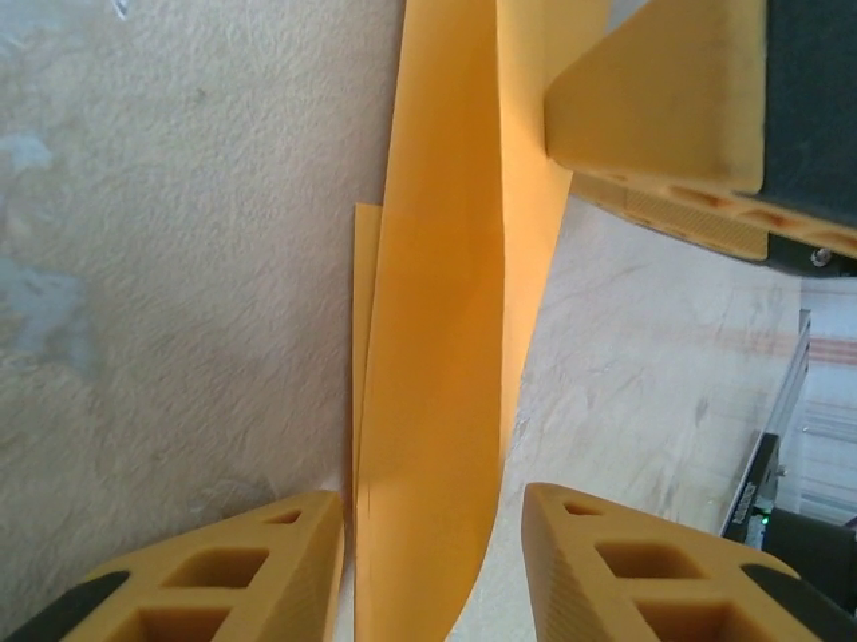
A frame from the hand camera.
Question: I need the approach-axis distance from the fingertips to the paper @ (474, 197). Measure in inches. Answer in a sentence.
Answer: Projected onto the approach axis, the distance from the fingertips to the paper @ (474, 197) comes to 1.2 in.

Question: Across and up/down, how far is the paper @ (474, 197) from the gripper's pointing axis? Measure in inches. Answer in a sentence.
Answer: In the gripper's own frame, pointing the fingers straight at the paper @ (474, 197) calls for a shift of 0.3 in right and 1.9 in up.

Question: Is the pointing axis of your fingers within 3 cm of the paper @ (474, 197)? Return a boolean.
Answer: False

